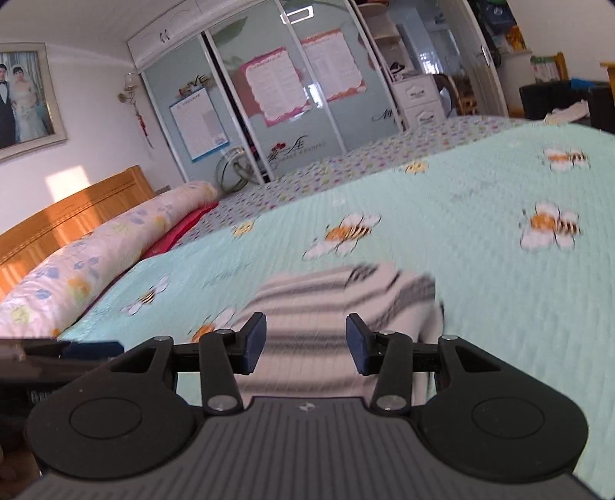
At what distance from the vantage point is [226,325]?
1.440ft

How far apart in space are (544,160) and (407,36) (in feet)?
8.690

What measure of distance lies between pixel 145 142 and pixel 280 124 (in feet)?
3.910

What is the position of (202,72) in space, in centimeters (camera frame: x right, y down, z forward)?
(-96.1, -159.9, 207.5)

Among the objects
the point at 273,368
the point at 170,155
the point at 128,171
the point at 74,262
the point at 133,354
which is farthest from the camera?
the point at 170,155

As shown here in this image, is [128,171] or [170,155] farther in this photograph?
[170,155]

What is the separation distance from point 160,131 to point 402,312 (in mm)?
2809

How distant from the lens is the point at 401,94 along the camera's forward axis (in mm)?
2048

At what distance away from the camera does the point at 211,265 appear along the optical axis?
0.726m

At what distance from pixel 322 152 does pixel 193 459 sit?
2481mm

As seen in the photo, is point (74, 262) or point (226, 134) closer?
point (74, 262)

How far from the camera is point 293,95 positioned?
2.153 meters

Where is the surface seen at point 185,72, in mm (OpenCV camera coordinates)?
(-1142, -1640, 2071)

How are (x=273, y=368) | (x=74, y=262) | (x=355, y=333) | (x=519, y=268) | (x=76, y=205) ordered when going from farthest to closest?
(x=76, y=205) > (x=74, y=262) > (x=519, y=268) > (x=273, y=368) > (x=355, y=333)

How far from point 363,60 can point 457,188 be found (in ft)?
6.778

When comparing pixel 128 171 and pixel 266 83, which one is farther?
pixel 266 83

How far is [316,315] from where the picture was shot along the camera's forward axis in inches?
10.06

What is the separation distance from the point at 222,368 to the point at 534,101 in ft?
6.462

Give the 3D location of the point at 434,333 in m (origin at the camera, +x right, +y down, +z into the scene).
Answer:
(0.106, 0.069, 0.219)

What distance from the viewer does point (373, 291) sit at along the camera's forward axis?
0.263 m

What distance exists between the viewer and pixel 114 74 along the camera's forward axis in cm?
172.0

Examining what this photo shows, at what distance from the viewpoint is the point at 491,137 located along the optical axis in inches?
29.46

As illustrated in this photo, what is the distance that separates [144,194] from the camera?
1.697 metres
